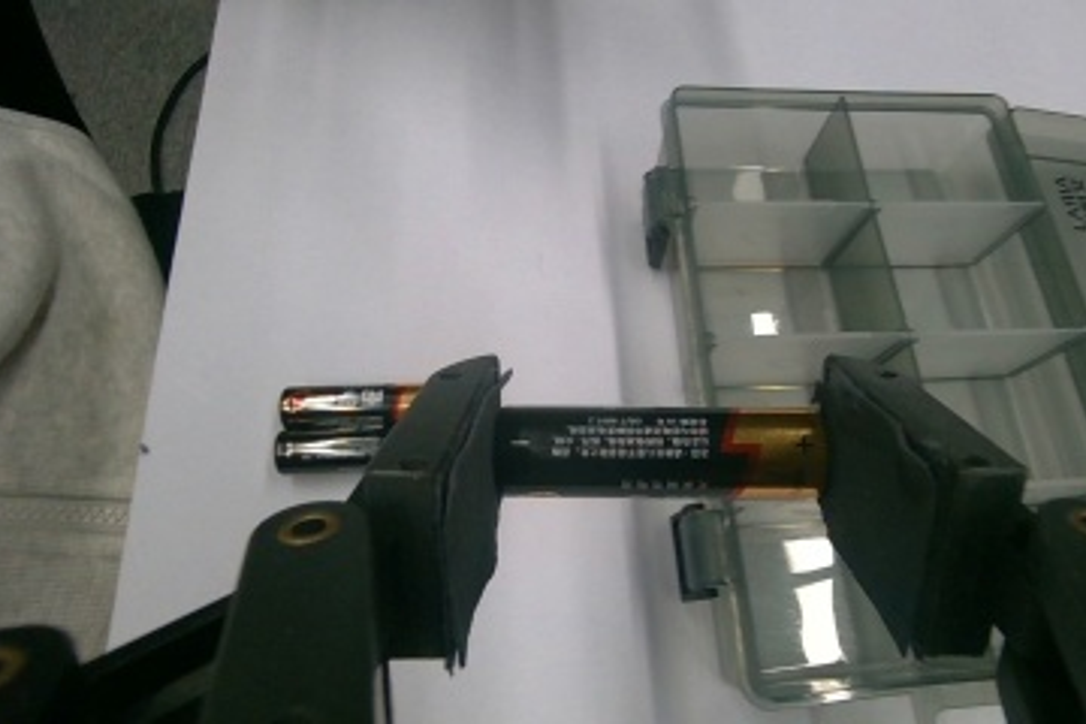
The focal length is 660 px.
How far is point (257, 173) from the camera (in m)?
0.252
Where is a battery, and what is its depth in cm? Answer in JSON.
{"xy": [650, 450], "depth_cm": 8.3}
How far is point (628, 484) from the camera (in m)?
0.084
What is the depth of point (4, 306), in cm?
21.8
